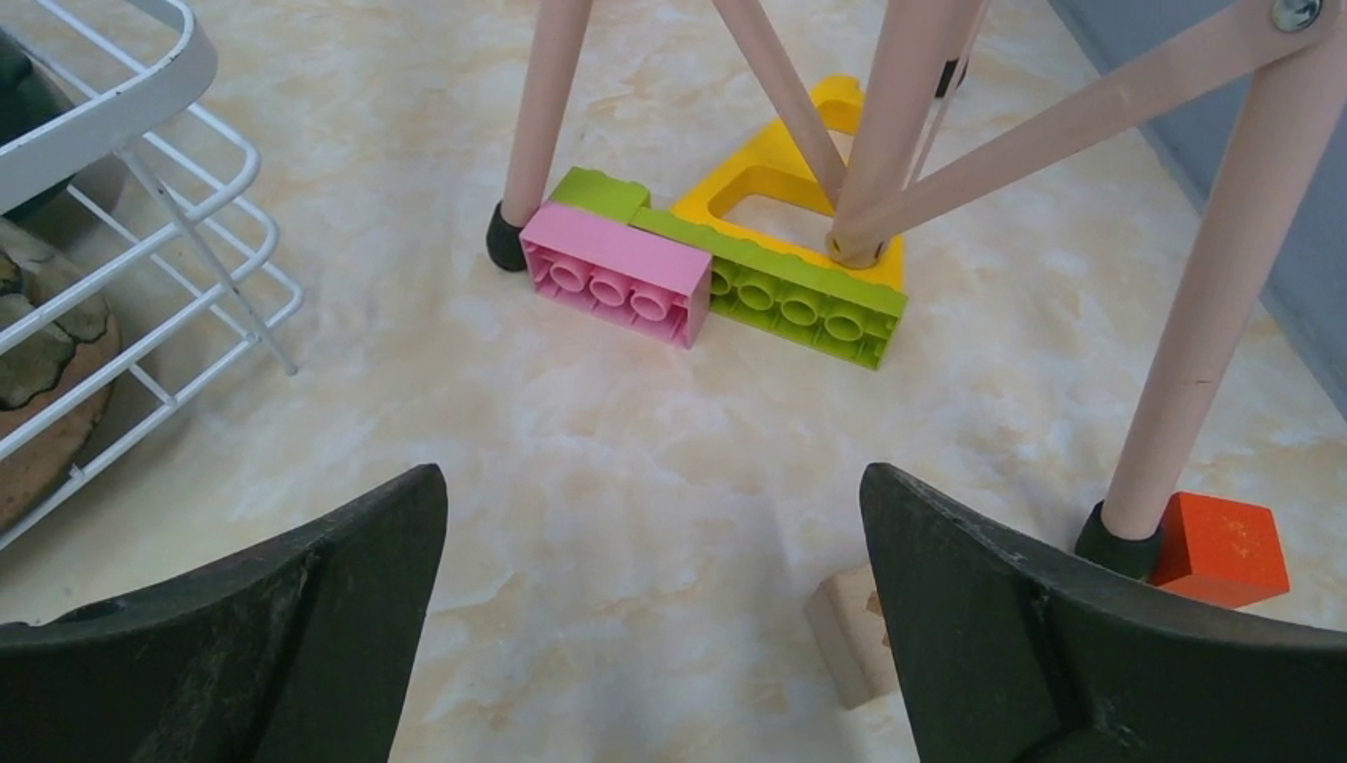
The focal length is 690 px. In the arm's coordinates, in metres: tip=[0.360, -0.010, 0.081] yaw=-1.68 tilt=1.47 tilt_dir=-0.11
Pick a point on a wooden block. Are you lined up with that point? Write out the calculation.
Wooden block: at (849, 638)
Where the gripper would land, going straight down: (662, 583)
Offset right in the image ~ 0.047 m
Offset up in the image ~ -0.023 m
Image right, in the arm's axes = (cos(yaw), sin(yaw)) = (cos(-1.68), sin(-1.68)) = (-0.109, -0.994)
Image up, in the arm's axes = (-sin(yaw), cos(yaw)) = (0.994, -0.109)
Move = offset right * image right + offset up * image up = 0.047 * (-0.109, -0.994) + (-0.023) * (0.994, -0.109) = (-0.028, -0.044) m
Target = tip + move = (0.360, -0.010) + (-0.028, -0.044) = (0.332, -0.054) m
Distance to move = sqrt((-0.028)**2 + (-0.044)**2) = 0.052 m
Lined up (within 0.02 m)? 0.052 >= 0.02, so no
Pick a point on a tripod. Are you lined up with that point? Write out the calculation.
Tripod: at (547, 112)
Where the gripper would land, going straight down: (662, 583)
Offset right in the image ~ -0.034 m
Offset up in the image ~ 0.117 m
Image right, in the arm's axes = (cos(yaw), sin(yaw)) = (cos(-1.68), sin(-1.68)) = (-0.109, -0.994)
Image up, in the arm's axes = (-sin(yaw), cos(yaw)) = (0.994, -0.109)
Move = offset right * image right + offset up * image up = -0.034 * (-0.109, -0.994) + 0.117 * (0.994, -0.109) = (0.120, 0.021) m
Target = tip + move = (0.360, -0.010) + (0.120, 0.021) = (0.480, 0.011) m
Distance to move = sqrt(0.120**2 + 0.021**2) = 0.122 m
Lined up (within 0.02 m)? 0.122 >= 0.02, so no
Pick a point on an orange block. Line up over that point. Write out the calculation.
Orange block: at (1220, 549)
Where the gripper would land, going straight down: (662, 583)
Offset right in the image ~ 0.152 m
Offset up in the image ~ 0.000 m
Image right, in the arm's axes = (cos(yaw), sin(yaw)) = (cos(-1.68), sin(-1.68)) = (-0.109, -0.994)
Image up, in the arm's axes = (-sin(yaw), cos(yaw)) = (0.994, -0.109)
Move = offset right * image right + offset up * image up = 0.152 * (-0.109, -0.994) + 0.000 * (0.994, -0.109) = (-0.017, -0.151) m
Target = tip + move = (0.360, -0.010) + (-0.017, -0.151) = (0.343, -0.161) m
Distance to move = sqrt((-0.017)**2 + (-0.151)**2) = 0.152 m
Lined up already (within 0.02 m)? 0.152 >= 0.02, so no
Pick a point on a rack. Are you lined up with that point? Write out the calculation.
Rack: at (175, 72)
Where the gripper would land, going straight down: (662, 583)
Offset right in the image ~ -0.104 m
Offset up in the image ~ 0.073 m
Image right, in the arm's axes = (cos(yaw), sin(yaw)) = (cos(-1.68), sin(-1.68)) = (-0.109, -0.994)
Image up, in the arm's axes = (-sin(yaw), cos(yaw)) = (0.994, -0.109)
Move = offset right * image right + offset up * image up = -0.104 * (-0.109, -0.994) + 0.073 * (0.994, -0.109) = (0.084, 0.095) m
Target = tip + move = (0.360, -0.010) + (0.084, 0.095) = (0.444, 0.085) m
Distance to move = sqrt(0.084**2 + 0.095**2) = 0.127 m
Lined up (within 0.02 m)? 0.127 >= 0.02, so no
